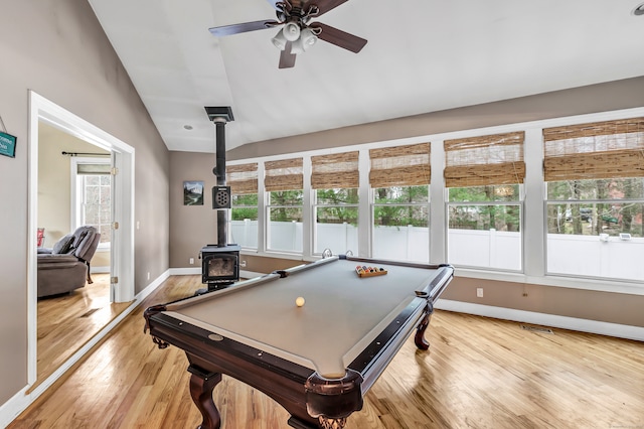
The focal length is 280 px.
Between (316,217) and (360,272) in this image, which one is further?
(316,217)

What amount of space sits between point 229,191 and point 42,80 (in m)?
2.40

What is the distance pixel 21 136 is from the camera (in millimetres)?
1910

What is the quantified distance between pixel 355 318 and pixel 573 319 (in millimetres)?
3114

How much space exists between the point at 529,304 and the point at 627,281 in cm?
92

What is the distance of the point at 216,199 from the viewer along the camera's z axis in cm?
426

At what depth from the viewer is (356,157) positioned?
434 cm

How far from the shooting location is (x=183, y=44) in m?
2.89

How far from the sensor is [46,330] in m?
2.84

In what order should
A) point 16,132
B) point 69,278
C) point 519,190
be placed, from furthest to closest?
point 69,278 → point 519,190 → point 16,132

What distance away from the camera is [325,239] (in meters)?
4.77

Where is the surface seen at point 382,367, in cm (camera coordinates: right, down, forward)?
(25, 62, 112)

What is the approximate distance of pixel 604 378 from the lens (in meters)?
2.19

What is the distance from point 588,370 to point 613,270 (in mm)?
1364

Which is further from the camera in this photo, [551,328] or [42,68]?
[551,328]

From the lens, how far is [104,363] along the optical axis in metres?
2.43

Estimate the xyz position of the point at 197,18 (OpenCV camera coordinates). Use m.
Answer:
(-1.17, -1.85, 2.60)

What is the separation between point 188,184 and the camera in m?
5.54

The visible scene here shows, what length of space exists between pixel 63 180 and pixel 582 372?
8312 mm

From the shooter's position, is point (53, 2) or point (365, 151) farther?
point (365, 151)

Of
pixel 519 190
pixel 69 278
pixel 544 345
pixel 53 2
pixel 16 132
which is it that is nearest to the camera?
pixel 16 132

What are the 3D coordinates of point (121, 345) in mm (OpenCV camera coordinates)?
(-1998, 1307, 2738)

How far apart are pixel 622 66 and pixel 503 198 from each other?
64.0 inches
